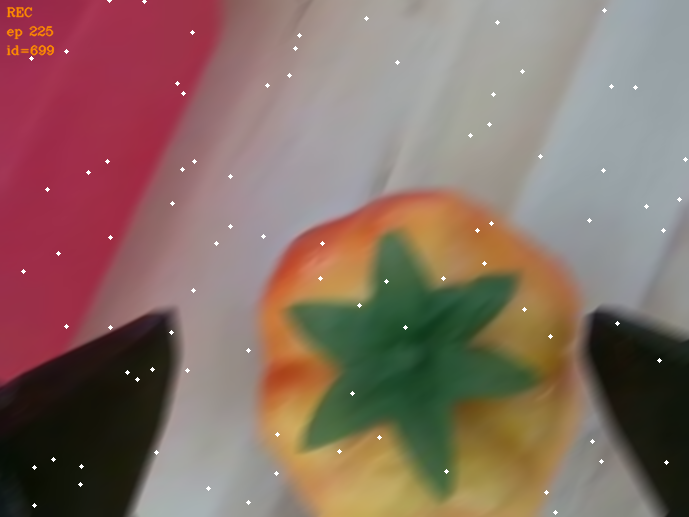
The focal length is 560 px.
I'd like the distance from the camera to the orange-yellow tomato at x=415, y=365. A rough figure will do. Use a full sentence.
From where the picture was taken, the orange-yellow tomato at x=415, y=365 is about 0.11 m away.
